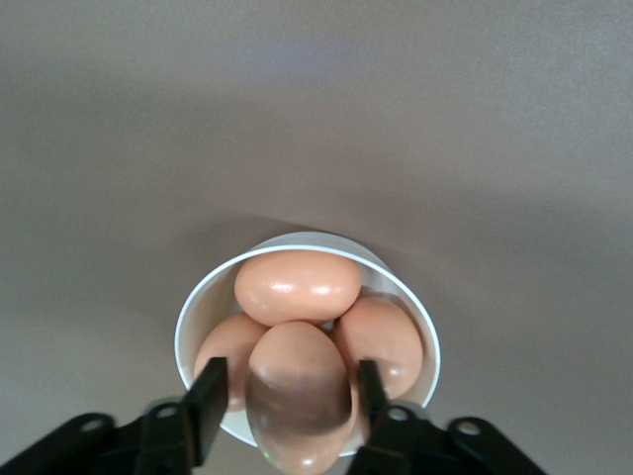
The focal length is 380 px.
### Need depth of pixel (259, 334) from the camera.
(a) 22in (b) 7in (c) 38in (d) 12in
b

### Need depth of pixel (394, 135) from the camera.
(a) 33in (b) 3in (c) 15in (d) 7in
d

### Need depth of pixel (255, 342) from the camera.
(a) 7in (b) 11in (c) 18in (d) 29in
a

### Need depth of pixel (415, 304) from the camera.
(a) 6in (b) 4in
a

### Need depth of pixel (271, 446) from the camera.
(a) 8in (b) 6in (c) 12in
b

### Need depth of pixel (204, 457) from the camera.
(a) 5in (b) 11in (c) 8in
a

